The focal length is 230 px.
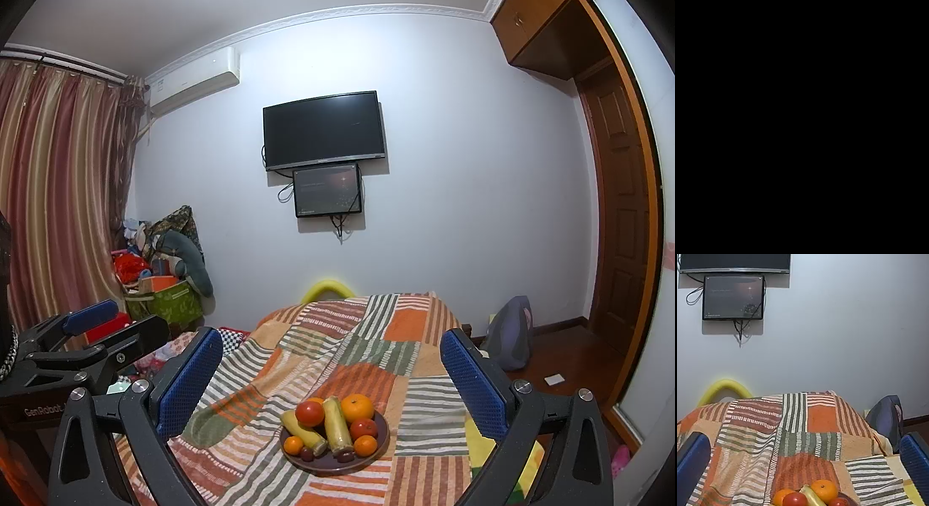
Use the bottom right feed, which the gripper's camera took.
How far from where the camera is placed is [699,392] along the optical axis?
1494 mm

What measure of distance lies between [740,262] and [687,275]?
1.203ft

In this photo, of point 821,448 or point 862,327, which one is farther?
point 862,327

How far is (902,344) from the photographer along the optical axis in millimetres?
1830

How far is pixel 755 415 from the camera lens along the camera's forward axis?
806 millimetres

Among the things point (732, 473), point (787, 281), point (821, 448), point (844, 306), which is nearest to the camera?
point (732, 473)

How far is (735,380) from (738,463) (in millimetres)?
1016

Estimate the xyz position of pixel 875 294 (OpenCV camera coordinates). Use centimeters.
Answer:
(56.8, -66.5, 164.5)

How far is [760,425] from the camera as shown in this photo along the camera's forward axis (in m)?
0.764

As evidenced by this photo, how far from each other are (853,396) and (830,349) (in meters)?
0.442

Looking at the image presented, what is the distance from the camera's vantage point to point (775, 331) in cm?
152.6

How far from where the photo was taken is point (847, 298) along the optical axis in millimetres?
1595

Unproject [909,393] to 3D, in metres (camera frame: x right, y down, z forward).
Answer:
(1.003, 0.135, 1.996)

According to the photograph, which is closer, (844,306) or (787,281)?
(787,281)

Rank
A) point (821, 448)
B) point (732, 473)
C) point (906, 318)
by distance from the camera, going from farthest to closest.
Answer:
point (906, 318), point (821, 448), point (732, 473)

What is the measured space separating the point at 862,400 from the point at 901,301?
0.902 m

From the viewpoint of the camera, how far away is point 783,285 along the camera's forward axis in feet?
4.775

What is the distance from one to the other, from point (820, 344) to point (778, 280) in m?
0.544

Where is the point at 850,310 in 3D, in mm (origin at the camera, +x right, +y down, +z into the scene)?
(349, -516, 1624)

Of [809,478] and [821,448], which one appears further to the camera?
[821,448]

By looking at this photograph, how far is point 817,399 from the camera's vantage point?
0.982m

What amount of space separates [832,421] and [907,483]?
1.255 feet

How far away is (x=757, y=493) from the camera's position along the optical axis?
489mm
